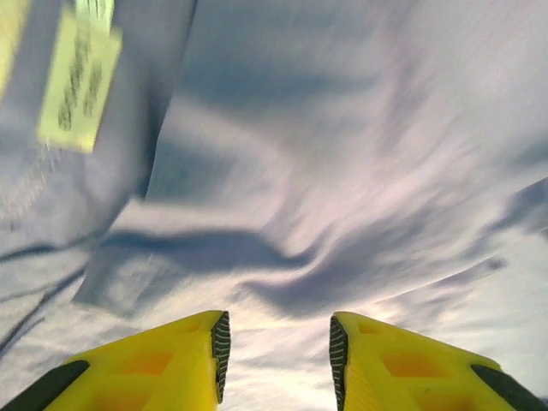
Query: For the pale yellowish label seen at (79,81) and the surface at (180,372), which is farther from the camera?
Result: the pale yellowish label seen at (79,81)
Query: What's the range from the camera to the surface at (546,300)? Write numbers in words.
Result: twenty-six centimetres
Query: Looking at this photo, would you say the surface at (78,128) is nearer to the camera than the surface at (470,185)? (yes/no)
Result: yes
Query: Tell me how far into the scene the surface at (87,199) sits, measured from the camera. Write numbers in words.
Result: twelve centimetres
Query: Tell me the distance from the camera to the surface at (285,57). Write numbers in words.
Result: twelve centimetres
